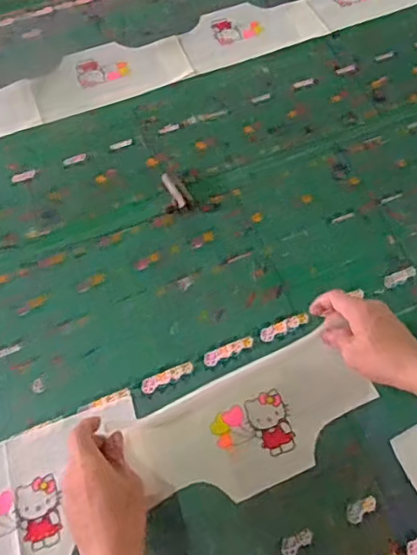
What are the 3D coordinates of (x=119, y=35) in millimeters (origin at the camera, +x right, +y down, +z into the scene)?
(-158, -427, 932)

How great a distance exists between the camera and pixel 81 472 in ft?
1.78

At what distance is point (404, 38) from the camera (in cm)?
86.7

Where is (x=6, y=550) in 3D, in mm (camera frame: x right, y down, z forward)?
(-199, 264, 599)

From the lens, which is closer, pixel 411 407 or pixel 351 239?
pixel 411 407

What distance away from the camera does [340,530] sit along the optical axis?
593 mm

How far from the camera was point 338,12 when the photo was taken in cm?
89.7

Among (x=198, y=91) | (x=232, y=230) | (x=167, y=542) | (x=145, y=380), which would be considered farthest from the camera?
(x=198, y=91)

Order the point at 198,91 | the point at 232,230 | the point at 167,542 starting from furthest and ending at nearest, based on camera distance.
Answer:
1. the point at 198,91
2. the point at 232,230
3. the point at 167,542

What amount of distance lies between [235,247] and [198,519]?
31.5cm

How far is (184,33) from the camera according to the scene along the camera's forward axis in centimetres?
90.1

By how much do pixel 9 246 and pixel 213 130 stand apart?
33.6 cm

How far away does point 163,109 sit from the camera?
32.61 inches

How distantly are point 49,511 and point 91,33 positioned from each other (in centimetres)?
74.2

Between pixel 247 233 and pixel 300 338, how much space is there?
0.16 meters

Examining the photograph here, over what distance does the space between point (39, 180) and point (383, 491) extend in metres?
0.59

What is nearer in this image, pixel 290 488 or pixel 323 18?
pixel 290 488

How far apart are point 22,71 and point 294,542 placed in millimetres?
779

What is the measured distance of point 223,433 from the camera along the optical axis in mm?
627

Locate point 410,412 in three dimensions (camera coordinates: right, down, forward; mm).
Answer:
(219, 144, 622)

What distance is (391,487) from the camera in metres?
0.60

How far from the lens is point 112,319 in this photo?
710 millimetres

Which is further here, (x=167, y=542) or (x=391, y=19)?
(x=391, y=19)
